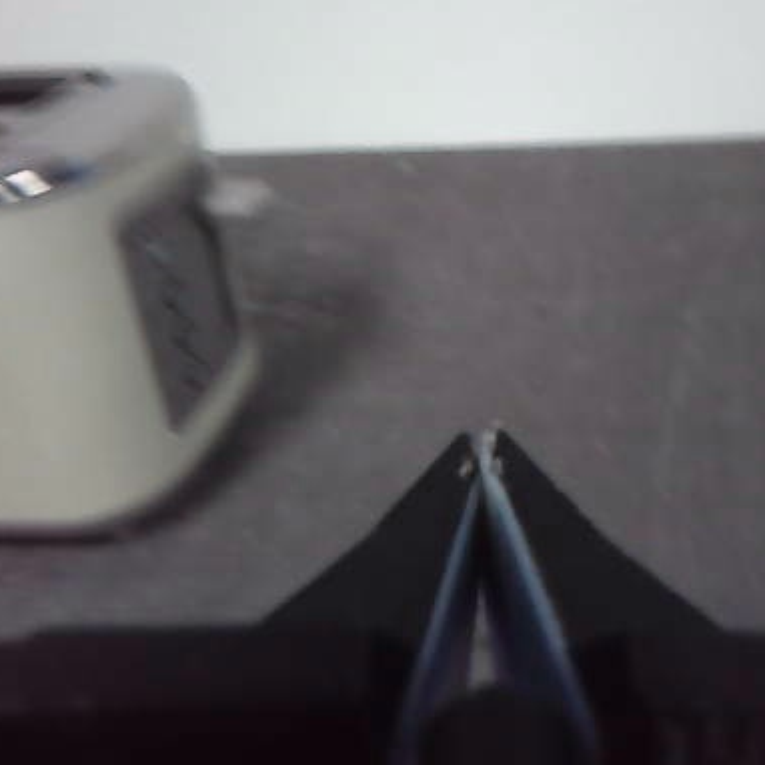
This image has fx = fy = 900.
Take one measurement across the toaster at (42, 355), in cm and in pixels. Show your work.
Real size ≈ 21.1 cm
Opposite edges: (42, 69), (42, 533)
Size in pixels = 533 - 69 = 464 px
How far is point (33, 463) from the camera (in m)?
0.37
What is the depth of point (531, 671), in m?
0.09
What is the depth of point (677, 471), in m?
0.42
